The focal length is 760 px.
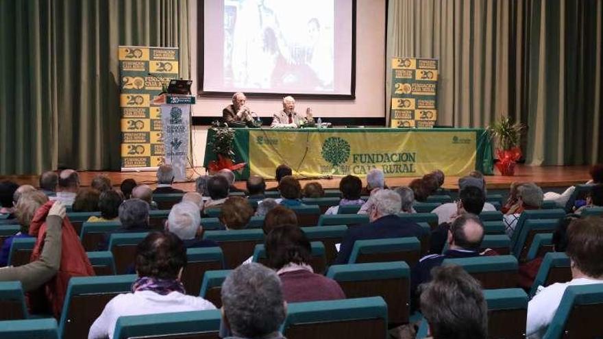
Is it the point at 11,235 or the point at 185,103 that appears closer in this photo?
the point at 11,235

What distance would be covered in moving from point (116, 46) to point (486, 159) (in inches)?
241

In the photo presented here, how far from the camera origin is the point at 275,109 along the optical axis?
13.6 m

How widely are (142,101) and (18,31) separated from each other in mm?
2062

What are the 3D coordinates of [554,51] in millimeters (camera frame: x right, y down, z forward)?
(4927, -2307, 14797)

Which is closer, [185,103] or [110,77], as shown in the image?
[185,103]

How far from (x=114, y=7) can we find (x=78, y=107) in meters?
1.71

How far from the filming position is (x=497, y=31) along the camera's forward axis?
14906 millimetres

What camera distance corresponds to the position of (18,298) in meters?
2.74

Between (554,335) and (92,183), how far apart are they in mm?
4625

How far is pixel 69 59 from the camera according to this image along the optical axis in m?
12.1

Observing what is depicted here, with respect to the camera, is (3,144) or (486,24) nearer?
(3,144)

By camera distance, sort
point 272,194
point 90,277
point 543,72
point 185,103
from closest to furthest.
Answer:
point 90,277, point 272,194, point 185,103, point 543,72

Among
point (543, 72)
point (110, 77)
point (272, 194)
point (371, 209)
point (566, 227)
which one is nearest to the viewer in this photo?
point (566, 227)

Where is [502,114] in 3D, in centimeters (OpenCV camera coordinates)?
(399, -110, 1510)

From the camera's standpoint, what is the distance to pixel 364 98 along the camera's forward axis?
14.5m

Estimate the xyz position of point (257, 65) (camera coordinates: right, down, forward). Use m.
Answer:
(-0.76, -1.82, 13.30)

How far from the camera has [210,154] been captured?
33.8ft

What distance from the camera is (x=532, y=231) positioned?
4.86m

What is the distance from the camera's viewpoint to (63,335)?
2922 mm

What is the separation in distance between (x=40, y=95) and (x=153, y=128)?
5.78 ft

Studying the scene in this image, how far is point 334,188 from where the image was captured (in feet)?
31.9

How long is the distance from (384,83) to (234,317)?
1308 centimetres
